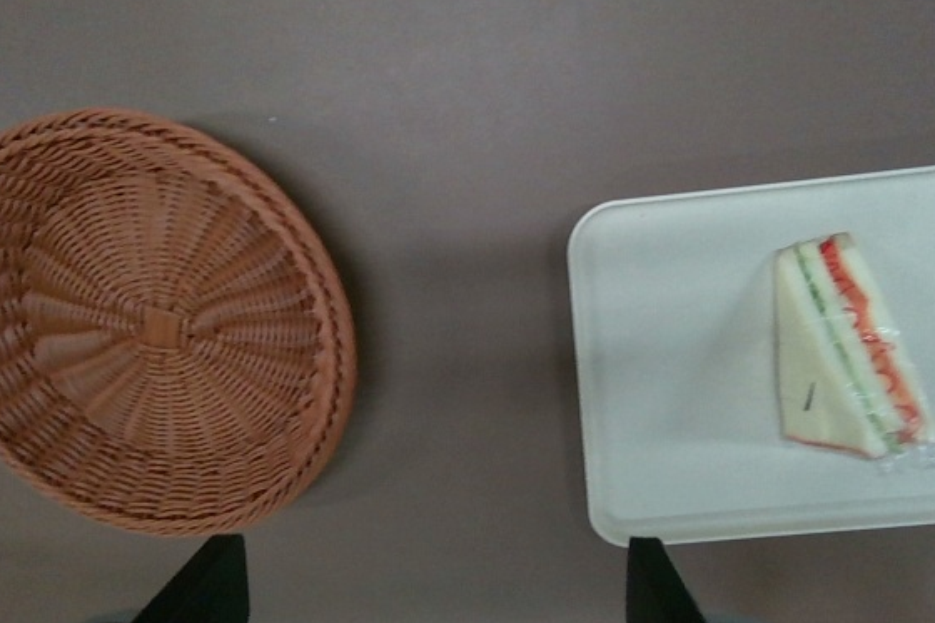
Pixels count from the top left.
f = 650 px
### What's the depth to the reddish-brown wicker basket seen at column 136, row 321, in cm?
46.1 cm.

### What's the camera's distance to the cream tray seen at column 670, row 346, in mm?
458 mm or so.

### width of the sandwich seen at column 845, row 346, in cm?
That'd be about 7.9 cm.

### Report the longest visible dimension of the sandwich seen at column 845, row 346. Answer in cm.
Somewhere around 14.3 cm.

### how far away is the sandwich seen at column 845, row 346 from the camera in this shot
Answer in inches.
It's 15.3 in away.

